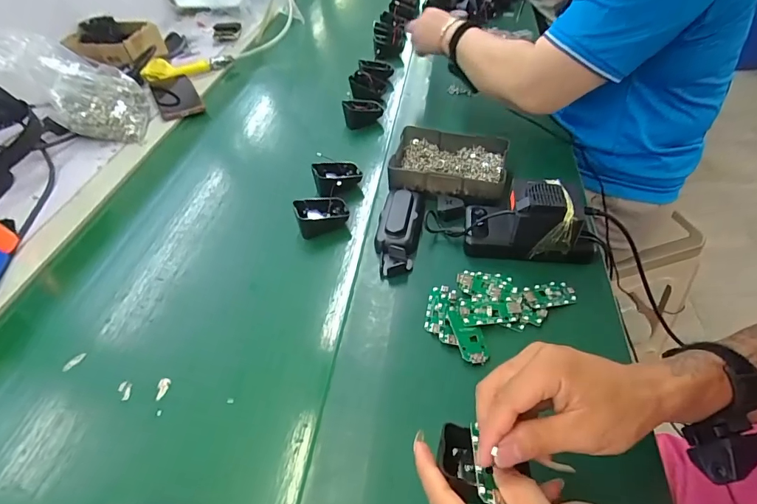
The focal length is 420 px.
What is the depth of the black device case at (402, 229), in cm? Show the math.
Edge pixels: (407, 189), (387, 279)
Actual size ≈ 11.7 cm
Size in pixels = √((407 − 387)² + (279 − 189)²) = 92 px
Depth = focal length × actual size / size in pixels = 420 × 11.7 / 92 = 53.4 cm
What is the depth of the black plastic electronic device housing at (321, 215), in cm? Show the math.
Edge pixels: (294, 212), (349, 213)
Actual size ≈ 7.3 cm
Size in pixels = √((349 − 294)² + (213 − 212)²) = 55 px
Depth = focal length × actual size / size in pixels = 420 × 7.3 / 55 = 55.7 cm
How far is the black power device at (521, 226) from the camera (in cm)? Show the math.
Edge pixels: (463, 238), (594, 246)
Actual size ≈ 15.6 cm
Size in pixels = √((594 − 463)² + (246 − 238)²) = 131 px
Depth = focal length × actual size / size in pixels = 420 × 15.6 / 131 = 50.0 cm
